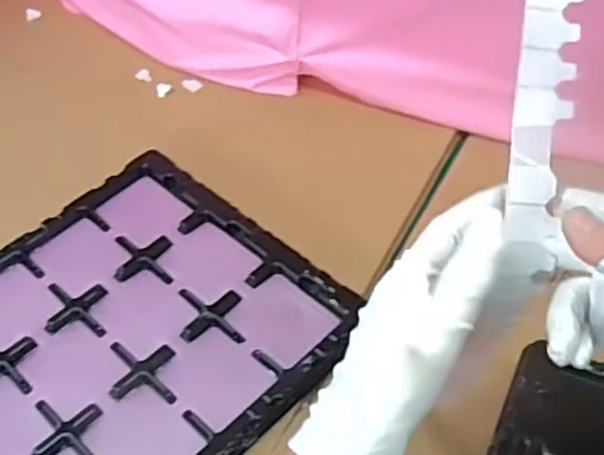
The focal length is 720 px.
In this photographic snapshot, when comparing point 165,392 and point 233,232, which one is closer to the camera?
point 165,392

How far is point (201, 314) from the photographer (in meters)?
0.69

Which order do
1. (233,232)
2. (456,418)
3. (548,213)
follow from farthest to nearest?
(233,232), (456,418), (548,213)

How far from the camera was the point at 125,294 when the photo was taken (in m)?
0.72

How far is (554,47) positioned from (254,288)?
0.40m

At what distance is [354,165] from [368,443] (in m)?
0.50

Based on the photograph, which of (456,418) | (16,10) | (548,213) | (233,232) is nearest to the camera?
(548,213)

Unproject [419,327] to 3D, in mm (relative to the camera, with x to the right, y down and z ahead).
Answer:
(56, 48, 340)

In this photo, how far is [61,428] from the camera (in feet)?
2.02

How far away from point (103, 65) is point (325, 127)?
0.32m

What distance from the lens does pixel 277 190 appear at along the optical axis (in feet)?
2.64

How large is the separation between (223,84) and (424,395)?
67.3 centimetres

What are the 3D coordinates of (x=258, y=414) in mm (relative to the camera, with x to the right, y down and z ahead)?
(-38, 161, 608)

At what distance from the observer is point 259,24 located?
86.3 cm

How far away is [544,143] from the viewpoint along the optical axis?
375 mm

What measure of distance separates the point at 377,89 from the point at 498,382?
39.9 centimetres

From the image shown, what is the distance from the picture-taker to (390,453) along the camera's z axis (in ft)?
1.13

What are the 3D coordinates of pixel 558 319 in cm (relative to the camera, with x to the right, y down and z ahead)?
(12.9, 4.7, 35.8)

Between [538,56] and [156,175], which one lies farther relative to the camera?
[156,175]

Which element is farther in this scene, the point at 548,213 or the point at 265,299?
the point at 265,299

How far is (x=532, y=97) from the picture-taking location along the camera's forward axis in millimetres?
378

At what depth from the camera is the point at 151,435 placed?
0.61 m

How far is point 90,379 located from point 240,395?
0.471ft
